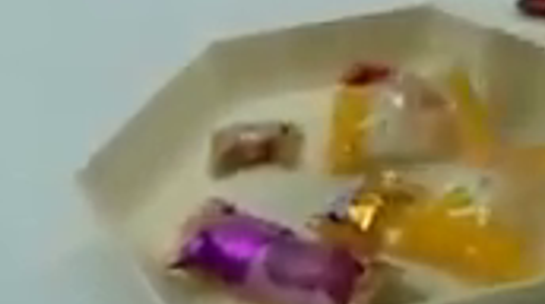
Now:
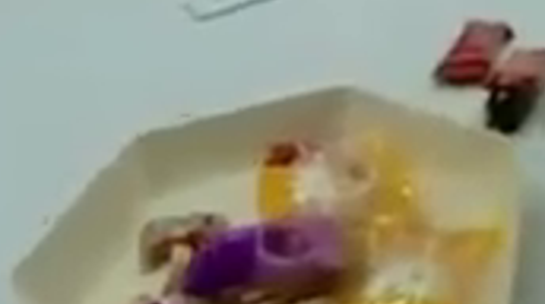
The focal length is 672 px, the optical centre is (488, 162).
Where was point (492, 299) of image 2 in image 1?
out of view
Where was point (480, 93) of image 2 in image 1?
out of view
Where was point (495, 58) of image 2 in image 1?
out of view
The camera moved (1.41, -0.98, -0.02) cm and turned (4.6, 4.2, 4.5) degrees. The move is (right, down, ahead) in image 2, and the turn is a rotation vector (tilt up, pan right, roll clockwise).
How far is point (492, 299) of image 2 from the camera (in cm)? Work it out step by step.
In image 1: out of view, so can't triangulate
Estimated depth ≈ 22.8 cm
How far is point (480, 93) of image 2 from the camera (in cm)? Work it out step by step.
In image 1: out of view, so can't triangulate
Estimated depth ≈ 41.0 cm
